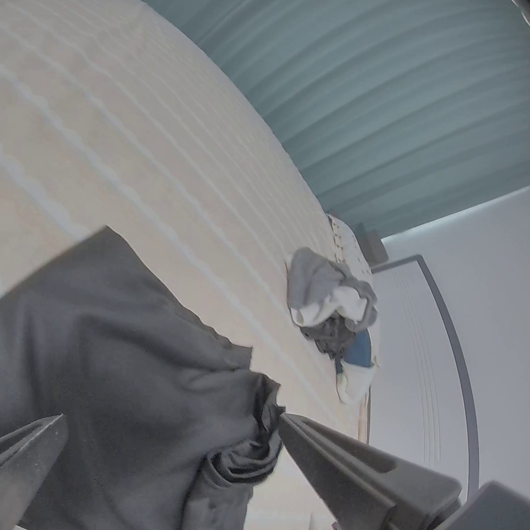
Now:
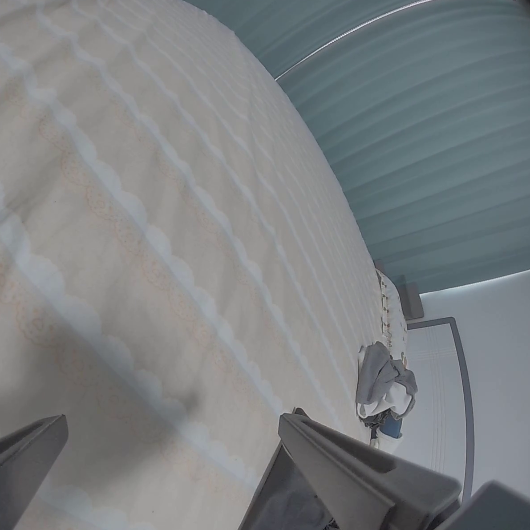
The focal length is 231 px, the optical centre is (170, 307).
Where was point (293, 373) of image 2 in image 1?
[98, 192]
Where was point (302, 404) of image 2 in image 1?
[123, 235]
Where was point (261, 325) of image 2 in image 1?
[34, 134]
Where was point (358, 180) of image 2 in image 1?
[295, 128]
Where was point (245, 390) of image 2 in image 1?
out of view
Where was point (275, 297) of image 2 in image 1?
[70, 124]
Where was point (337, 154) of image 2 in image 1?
[270, 105]
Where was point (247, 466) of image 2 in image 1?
out of view
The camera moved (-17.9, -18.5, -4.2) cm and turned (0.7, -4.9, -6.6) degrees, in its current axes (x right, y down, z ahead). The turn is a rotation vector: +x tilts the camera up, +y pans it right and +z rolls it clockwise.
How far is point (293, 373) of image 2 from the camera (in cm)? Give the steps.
In image 1: (98, 192)
Lens distortion: too large to triangulate
Depth ≈ 24.2 cm
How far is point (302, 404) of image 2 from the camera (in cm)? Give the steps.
In image 1: (123, 235)
Lens distortion: too large to triangulate
Depth ≈ 24.7 cm
